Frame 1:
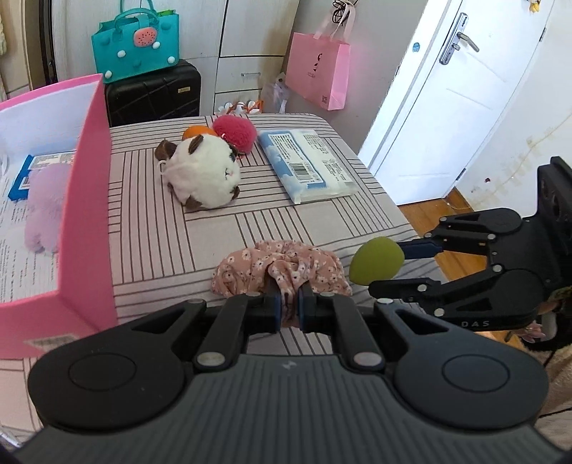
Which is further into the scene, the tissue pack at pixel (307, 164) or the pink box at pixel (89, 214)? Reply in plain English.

Between the pink box at pixel (89, 214) and the tissue pack at pixel (307, 164), the one that lies farther from the camera is the tissue pack.

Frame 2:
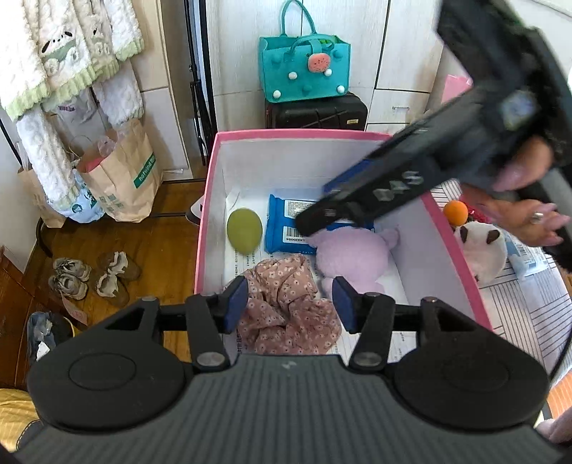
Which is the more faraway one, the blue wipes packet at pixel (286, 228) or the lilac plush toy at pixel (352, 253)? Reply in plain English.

For the blue wipes packet at pixel (286, 228) versus the lilac plush toy at pixel (352, 253), the deeper object is the blue wipes packet.

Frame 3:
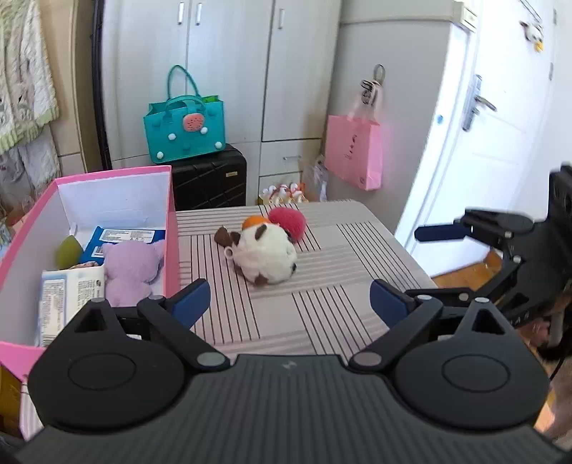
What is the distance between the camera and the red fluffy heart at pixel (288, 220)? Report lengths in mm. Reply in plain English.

Looking through the camera, the red fluffy heart at pixel (288, 220) is about 417 mm away.

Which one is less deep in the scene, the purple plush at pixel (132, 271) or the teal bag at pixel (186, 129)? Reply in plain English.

In the depth comparison of the purple plush at pixel (132, 271) and the teal bag at pixel (186, 129), the closer one is the purple plush.

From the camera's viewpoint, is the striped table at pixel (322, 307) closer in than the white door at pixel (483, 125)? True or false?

true

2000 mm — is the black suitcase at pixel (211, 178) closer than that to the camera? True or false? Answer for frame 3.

true

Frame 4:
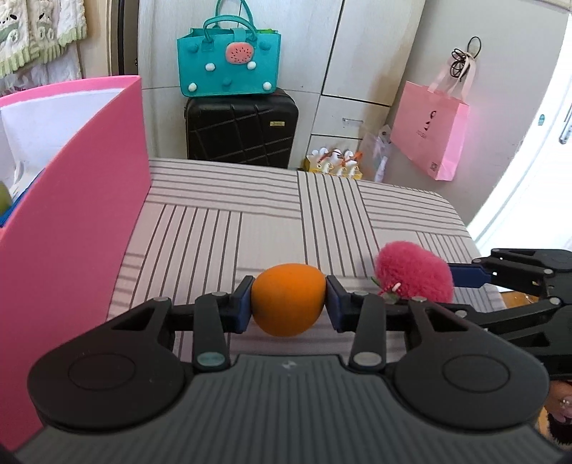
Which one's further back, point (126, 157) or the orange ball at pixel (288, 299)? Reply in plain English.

Depth comparison of point (126, 157) and the orange ball at pixel (288, 299): the farther is point (126, 157).

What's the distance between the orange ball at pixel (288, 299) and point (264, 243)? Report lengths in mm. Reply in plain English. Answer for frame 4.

The real-world distance between the orange ball at pixel (288, 299) and point (264, 243) is approximately 96 mm.

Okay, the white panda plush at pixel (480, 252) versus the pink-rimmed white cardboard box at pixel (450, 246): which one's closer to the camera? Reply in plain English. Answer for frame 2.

Weighing the white panda plush at pixel (480, 252) against the pink-rimmed white cardboard box at pixel (450, 246) for camera distance, the nearer is the pink-rimmed white cardboard box.

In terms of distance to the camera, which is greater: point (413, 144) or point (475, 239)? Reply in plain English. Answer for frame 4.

Looking at point (413, 144) and point (475, 239), the one further back is point (413, 144).

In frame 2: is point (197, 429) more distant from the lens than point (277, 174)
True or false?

false

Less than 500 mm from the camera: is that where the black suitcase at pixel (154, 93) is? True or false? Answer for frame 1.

false

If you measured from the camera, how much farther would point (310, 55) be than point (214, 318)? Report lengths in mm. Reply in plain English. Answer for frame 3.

The depth offset of point (310, 55) relative to point (214, 318) is 783 mm.

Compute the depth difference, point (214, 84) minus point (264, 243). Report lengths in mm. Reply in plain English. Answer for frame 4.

The distance from the camera to point (214, 84) exceeds that to point (264, 243) by 481 mm.

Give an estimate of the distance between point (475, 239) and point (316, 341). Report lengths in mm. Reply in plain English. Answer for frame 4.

Point (475, 239) and point (316, 341) sit about 799 mm from each other.

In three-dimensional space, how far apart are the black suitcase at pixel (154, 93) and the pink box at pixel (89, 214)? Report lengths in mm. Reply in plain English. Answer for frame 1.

The pink box at pixel (89, 214) lies at a distance from the black suitcase at pixel (154, 93) of about 772 mm.

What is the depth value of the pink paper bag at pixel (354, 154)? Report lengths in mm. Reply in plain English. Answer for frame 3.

The pink paper bag at pixel (354, 154) appears at a camera distance of 1034 mm.

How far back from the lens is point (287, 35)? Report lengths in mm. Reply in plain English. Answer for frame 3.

Looking through the camera, point (287, 35) is about 972 mm away.

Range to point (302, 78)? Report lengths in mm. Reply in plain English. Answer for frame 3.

From where the picture was taken, point (302, 78) is about 1128 mm away.

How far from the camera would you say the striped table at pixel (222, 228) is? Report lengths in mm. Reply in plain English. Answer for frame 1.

Along the camera's viewing axis, the striped table at pixel (222, 228) is 272 mm out.

